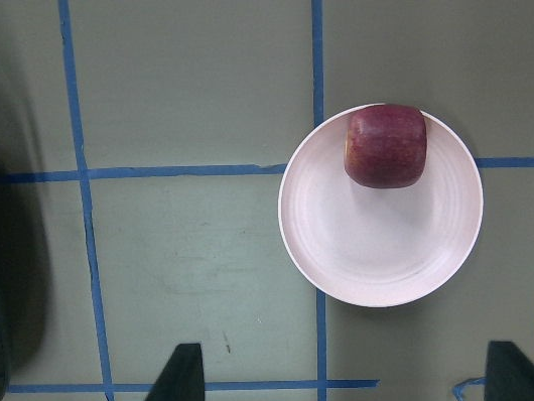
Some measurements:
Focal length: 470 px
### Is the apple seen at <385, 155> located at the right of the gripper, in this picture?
Yes

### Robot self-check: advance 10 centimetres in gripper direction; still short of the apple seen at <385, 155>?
Yes

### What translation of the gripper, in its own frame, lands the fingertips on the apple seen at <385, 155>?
4.5 centimetres right, then 5.9 centimetres up, then 24.8 centimetres forward

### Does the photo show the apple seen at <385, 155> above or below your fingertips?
Above

